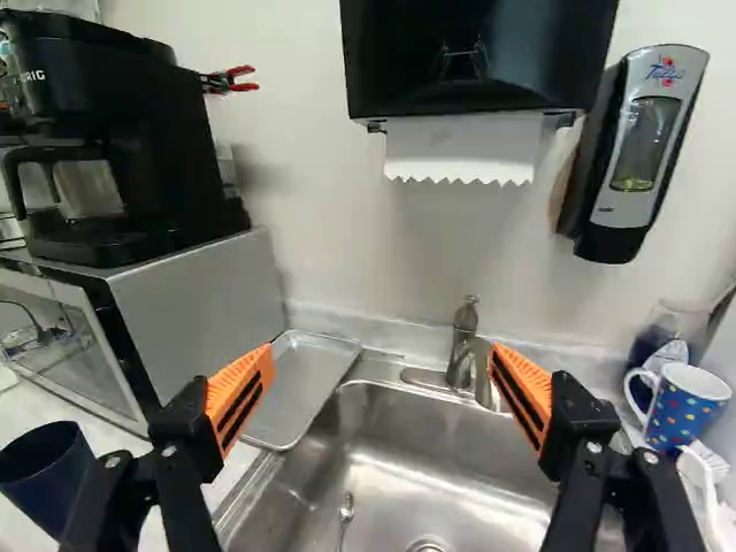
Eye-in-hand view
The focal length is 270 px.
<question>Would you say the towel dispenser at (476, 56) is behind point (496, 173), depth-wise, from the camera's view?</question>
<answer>no</answer>
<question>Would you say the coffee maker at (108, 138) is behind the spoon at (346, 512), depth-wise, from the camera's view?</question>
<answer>no</answer>
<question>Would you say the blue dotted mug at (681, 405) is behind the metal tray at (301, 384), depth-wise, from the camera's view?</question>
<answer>no</answer>
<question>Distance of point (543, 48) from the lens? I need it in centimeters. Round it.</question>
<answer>27 centimeters.</answer>
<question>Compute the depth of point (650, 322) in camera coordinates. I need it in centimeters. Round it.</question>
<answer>That's 49 centimeters.</answer>
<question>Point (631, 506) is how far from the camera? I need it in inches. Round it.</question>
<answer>Around 4 inches.</answer>
